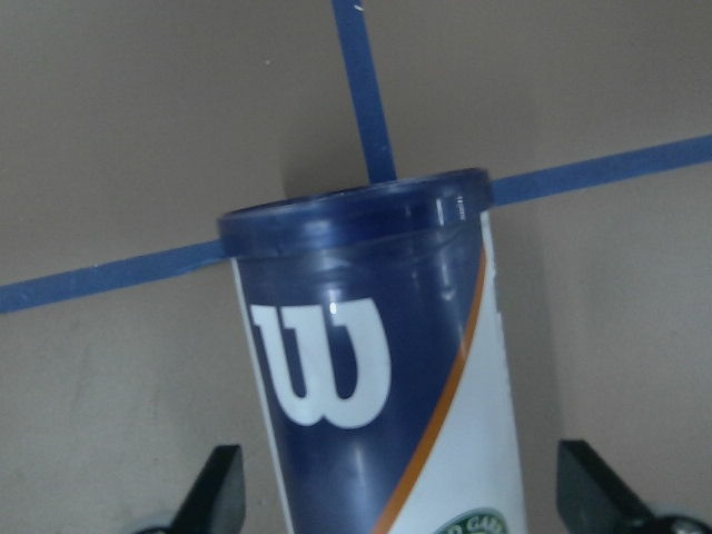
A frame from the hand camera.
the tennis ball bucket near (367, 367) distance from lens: 13.4 centimeters
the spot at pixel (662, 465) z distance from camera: 21.3 centimeters
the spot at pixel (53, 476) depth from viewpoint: 19.6 centimeters
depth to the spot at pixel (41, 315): 18.7 centimeters
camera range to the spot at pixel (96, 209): 18.2 centimeters
